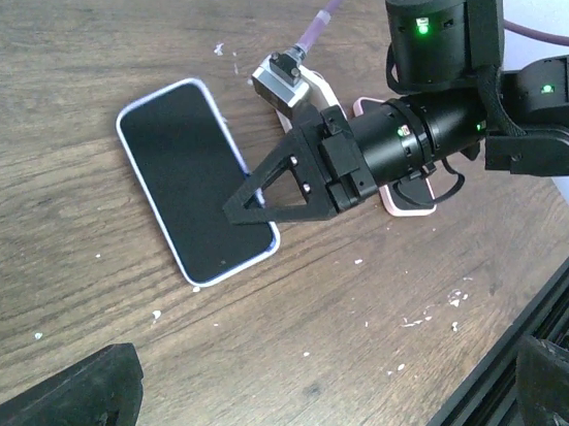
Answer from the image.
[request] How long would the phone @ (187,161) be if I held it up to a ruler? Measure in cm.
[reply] 16.2cm.
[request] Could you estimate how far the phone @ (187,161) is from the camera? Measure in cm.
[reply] 32.1cm.
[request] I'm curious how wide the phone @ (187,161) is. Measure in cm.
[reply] 8.1cm.
